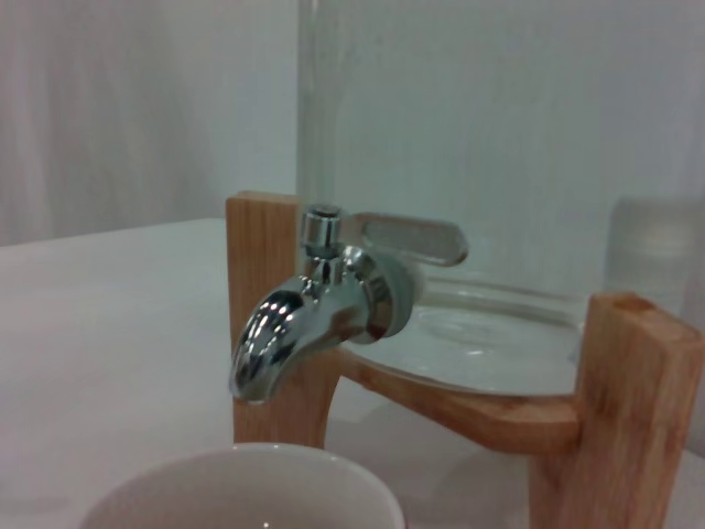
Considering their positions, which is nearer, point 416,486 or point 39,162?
point 416,486

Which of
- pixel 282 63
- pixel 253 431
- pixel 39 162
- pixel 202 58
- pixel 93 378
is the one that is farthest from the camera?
pixel 39 162

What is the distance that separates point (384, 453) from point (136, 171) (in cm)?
65.6

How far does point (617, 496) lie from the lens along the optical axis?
0.202m

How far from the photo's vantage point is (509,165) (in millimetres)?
201

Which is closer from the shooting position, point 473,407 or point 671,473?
point 671,473

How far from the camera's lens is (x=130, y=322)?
0.494 meters

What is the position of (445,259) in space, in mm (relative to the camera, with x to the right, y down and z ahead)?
(21, -2, 167)

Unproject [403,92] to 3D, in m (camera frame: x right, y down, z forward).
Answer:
(0.013, -0.053, 0.202)

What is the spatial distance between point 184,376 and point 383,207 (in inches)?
10.12

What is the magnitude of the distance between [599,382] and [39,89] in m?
1.119

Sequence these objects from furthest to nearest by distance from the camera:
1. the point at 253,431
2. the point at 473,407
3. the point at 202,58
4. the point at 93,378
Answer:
the point at 202,58
the point at 93,378
the point at 253,431
the point at 473,407

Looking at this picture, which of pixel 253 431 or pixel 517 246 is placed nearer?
pixel 517 246

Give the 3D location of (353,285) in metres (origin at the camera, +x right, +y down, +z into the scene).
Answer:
(-0.002, 0.006, 0.208)

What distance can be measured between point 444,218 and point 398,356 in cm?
5.5

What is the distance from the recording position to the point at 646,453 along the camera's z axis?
0.193 meters

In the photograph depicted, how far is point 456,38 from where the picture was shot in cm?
19.1

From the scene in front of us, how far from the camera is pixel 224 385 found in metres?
0.418

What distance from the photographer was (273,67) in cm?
62.8

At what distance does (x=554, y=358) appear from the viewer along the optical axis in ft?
0.741

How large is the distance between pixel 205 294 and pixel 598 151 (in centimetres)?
40.8

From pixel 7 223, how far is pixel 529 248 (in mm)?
1417

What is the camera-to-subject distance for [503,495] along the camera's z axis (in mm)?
337
